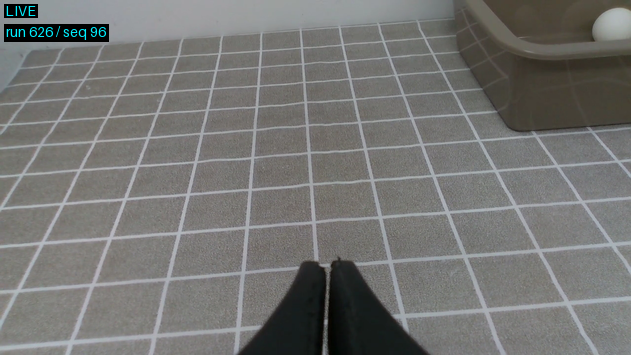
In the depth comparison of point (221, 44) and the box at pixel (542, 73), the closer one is the box at pixel (542, 73).
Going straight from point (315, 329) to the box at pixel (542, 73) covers 313mm.
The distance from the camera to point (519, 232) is 299mm.
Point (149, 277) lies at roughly 286mm from the camera.
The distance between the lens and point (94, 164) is 373mm.
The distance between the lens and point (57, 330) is 261mm.
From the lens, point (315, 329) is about 82mm away.
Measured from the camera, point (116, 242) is 309mm away.
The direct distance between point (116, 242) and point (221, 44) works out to 304mm.
